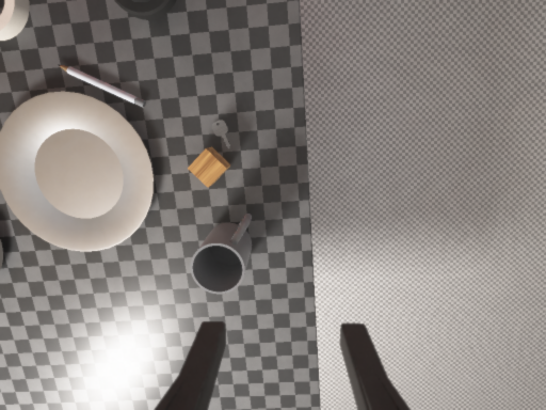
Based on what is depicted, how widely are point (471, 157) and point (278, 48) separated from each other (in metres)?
0.898

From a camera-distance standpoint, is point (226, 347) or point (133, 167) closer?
point (133, 167)

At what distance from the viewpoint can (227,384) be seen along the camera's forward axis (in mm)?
555

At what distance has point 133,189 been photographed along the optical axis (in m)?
0.469

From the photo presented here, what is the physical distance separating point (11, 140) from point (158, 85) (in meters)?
0.228

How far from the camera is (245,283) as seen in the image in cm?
50.9

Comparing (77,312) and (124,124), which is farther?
(77,312)

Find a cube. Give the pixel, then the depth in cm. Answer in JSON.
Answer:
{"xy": [209, 167], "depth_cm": 43.0}

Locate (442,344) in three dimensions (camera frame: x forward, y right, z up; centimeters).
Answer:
(121.2, 64.4, -53.0)

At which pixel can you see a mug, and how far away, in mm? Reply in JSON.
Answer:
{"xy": [220, 261], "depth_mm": 497}

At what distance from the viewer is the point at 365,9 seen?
95.9 cm

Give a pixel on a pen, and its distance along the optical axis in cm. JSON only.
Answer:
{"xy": [103, 85], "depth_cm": 43.7}

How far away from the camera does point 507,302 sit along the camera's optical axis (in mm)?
1162

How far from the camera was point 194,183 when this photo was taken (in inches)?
18.67

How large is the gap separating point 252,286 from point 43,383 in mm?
427

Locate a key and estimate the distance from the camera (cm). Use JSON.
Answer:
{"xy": [221, 130], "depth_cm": 45.2}

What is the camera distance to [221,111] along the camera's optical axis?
449 millimetres

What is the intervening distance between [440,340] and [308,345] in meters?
0.932

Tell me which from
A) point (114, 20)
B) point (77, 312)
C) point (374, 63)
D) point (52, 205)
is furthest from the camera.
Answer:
point (374, 63)

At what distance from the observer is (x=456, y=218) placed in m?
1.097

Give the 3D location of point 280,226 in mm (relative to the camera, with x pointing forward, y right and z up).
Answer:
(485, 12, -33)

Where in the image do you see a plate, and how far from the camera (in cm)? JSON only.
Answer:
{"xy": [75, 171], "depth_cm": 47.3}
